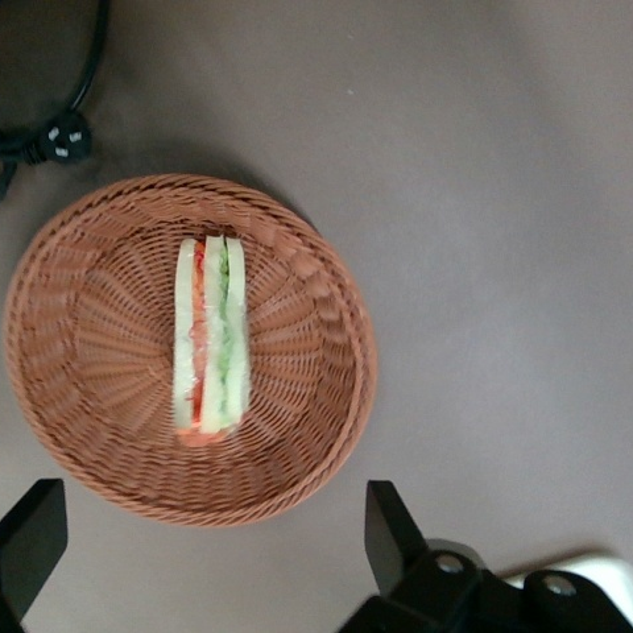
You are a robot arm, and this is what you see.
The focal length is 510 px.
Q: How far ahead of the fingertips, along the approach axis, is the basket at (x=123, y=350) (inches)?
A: about 11.0 inches
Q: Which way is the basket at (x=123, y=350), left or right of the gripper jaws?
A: left
